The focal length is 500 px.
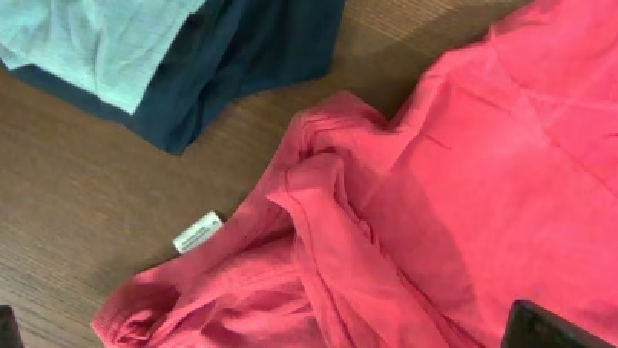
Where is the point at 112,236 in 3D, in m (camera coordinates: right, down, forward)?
(-0.126, 0.040, 0.310)

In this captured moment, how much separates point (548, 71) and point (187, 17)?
21.5 centimetres

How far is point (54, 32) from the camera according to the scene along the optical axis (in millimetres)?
232

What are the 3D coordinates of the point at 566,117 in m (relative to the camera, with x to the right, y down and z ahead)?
(0.155, -0.035, 0.312)

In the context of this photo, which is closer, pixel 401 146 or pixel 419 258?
pixel 401 146

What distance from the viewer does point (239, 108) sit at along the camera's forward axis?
0.307 m

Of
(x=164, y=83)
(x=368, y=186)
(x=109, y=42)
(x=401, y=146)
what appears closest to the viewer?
(x=109, y=42)

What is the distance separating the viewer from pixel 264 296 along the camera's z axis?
12.12 inches

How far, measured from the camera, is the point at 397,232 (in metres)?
0.310

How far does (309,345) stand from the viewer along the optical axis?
12.17 inches

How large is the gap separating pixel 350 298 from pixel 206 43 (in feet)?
0.553

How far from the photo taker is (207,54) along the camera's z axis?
0.875 feet

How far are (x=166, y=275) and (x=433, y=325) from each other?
0.541 feet

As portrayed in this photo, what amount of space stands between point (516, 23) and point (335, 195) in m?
0.151

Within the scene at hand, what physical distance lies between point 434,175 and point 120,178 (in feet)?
0.638

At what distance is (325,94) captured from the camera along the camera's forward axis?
30.9 cm

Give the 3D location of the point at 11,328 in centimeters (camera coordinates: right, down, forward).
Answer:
(-5.6, 2.9, 9.0)

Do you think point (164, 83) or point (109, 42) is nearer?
point (109, 42)

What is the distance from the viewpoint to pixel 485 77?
0.303 metres

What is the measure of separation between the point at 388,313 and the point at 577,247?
12.3 cm

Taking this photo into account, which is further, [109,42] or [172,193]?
[172,193]

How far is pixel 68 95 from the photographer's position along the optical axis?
0.267 meters

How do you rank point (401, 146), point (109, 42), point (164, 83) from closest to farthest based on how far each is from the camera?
point (109, 42), point (164, 83), point (401, 146)
